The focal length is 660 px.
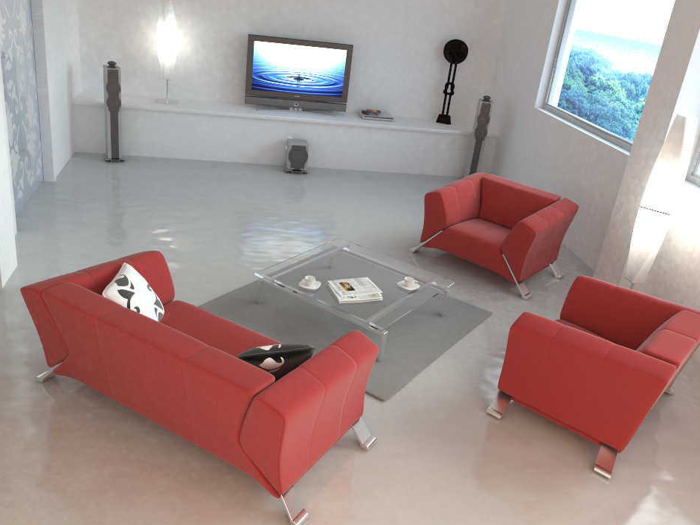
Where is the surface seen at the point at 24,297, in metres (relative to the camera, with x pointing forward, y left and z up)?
(3.61, 1.78, -0.19)

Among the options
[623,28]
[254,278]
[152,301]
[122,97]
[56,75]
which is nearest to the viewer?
[152,301]

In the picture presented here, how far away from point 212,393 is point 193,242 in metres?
3.26

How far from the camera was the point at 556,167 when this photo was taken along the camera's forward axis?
24.4ft

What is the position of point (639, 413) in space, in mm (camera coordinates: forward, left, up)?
(3678, -1609, -842)

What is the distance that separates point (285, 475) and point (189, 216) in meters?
4.05

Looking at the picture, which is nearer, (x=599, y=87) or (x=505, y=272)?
(x=505, y=272)

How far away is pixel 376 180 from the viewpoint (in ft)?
28.2

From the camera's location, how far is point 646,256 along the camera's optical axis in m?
5.27

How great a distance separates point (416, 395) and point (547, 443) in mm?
856

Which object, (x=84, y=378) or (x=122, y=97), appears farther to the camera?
(x=122, y=97)

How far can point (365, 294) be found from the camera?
485 centimetres

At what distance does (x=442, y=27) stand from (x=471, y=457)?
21.9 feet

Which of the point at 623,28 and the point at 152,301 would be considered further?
the point at 623,28

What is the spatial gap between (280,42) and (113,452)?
245 inches

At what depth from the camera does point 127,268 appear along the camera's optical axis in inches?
154

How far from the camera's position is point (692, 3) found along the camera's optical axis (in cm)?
510

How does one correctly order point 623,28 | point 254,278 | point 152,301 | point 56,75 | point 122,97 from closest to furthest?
point 152,301
point 254,278
point 623,28
point 56,75
point 122,97

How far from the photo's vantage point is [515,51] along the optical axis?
860 cm

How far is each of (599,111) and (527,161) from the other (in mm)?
1370

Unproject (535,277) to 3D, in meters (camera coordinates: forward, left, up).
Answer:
(6.31, -1.78, -0.15)

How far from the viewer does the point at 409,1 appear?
28.5 feet

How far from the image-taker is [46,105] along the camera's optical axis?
6.81 m
